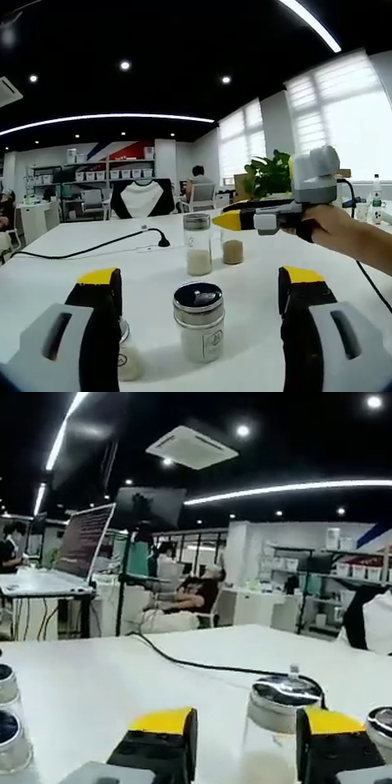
How far from the camera would you say the point at (140, 707) is?
The point at (140, 707) appears at a camera distance of 1.1 feet.
Which is farther out, the point at (311, 607) or the seasoning bottle seen at (271, 747)?
Checking the point at (311, 607) against the seasoning bottle seen at (271, 747), the farther from the camera turns out to be the point at (311, 607).
what is distance between the point at (61, 431) and the seasoning bottle seen at (271, 747)
From the point at (61, 431) to the seasoning bottle seen at (271, 747) it is 12.1 feet.
Can you tell how far the point at (386, 410) is from the camera?
The point at (386, 410) has a depth from the camera of 5.2 feet.
